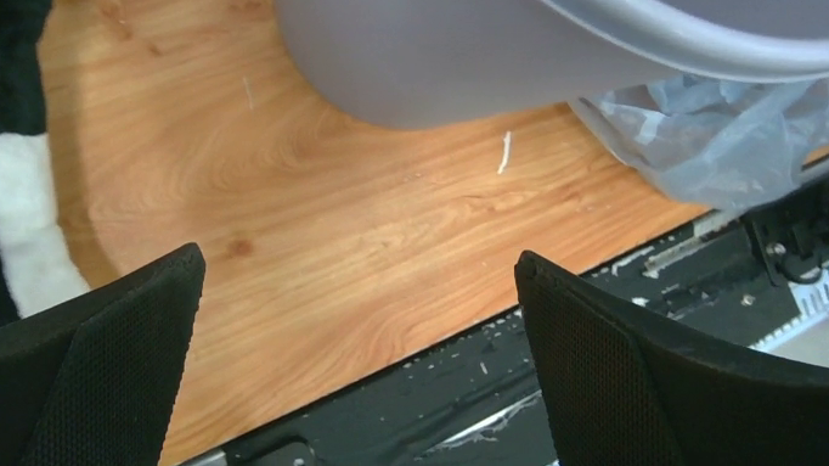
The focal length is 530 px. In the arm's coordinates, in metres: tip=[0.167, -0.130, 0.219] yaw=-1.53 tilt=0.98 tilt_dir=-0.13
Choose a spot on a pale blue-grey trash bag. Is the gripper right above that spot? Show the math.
Pale blue-grey trash bag: pixel (718, 138)
Going straight down, the gripper lands at: (279, 236)
Gap right in the image ≈ 0.277 m
Gap up in the image ≈ 0.072 m
Image right, in the arm's axes = (cos(yaw), sin(yaw)) = (cos(-1.53), sin(-1.53)) = (0.041, -0.999)
Image up, in the arm's axes = (-sin(yaw), cos(yaw)) = (0.999, 0.041)
Move = gap right · image right + gap up · image up = 0.277 · (0.041, -0.999) + 0.072 · (0.999, 0.041) = (0.083, -0.274) m
Target = tip + move = (0.167, -0.130) + (0.083, -0.274) = (0.250, -0.404) m
Length of the move = √(0.083² + (-0.274)²) = 0.286 m
Lined up (within 0.02 m)? 0.286 ≥ 0.02, so no
